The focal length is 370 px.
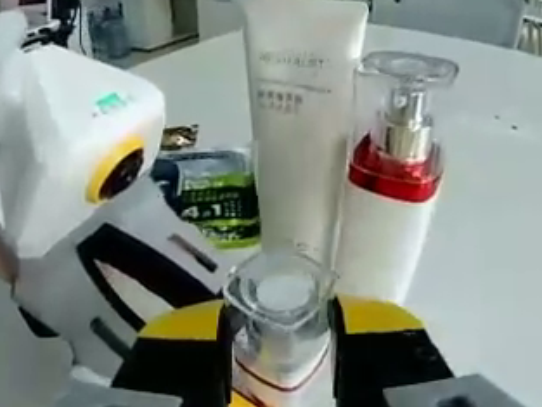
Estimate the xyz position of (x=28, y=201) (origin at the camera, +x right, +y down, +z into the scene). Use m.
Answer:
(-0.068, 0.003, 0.086)

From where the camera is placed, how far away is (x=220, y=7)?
264.4 centimetres

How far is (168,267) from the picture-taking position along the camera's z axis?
0.517ft

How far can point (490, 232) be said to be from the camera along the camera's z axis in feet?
0.90

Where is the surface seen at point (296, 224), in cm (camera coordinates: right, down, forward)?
(1.4, 1.1, 19.2)

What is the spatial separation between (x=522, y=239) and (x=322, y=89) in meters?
0.24

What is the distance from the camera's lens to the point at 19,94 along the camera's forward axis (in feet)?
0.26

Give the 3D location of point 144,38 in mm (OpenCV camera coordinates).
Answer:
(-1313, -1627, 3279)

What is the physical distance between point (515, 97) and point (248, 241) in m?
0.53

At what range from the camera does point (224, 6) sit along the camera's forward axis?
2.61 metres

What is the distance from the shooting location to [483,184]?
32.8 cm

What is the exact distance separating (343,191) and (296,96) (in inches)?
1.81

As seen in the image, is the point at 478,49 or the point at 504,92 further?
the point at 478,49

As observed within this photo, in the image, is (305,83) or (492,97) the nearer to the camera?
(305,83)

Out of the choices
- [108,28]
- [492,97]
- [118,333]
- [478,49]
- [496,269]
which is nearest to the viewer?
[118,333]

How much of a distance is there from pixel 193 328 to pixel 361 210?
0.09m

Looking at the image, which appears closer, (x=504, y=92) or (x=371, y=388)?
(x=371, y=388)

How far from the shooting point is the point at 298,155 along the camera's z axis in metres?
0.17

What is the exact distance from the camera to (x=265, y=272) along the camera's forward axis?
112 millimetres

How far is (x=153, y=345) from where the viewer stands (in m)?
0.09

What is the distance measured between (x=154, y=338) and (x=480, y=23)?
122.1cm

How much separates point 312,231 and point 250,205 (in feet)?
0.45

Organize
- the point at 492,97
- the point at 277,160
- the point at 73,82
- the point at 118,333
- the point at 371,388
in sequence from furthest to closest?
the point at 492,97 > the point at 277,160 > the point at 118,333 > the point at 73,82 > the point at 371,388
